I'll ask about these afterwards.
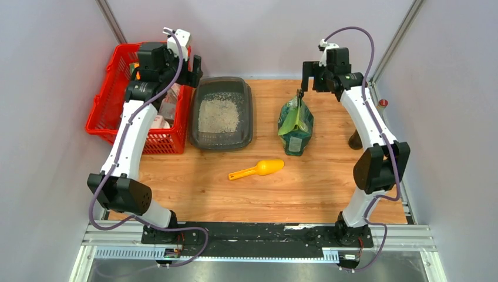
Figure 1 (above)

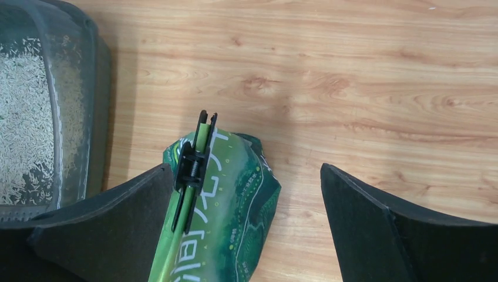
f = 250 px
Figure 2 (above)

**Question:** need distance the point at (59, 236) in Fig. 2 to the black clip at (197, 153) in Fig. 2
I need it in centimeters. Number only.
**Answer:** 13.2

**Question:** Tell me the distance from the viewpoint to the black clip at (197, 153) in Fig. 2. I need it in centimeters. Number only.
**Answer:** 19.1

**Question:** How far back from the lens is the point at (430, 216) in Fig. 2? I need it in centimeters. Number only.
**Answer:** 7.4

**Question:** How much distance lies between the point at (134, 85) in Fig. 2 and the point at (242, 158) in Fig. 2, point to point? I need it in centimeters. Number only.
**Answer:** 25.2

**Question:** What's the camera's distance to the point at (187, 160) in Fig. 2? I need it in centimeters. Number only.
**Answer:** 18.7

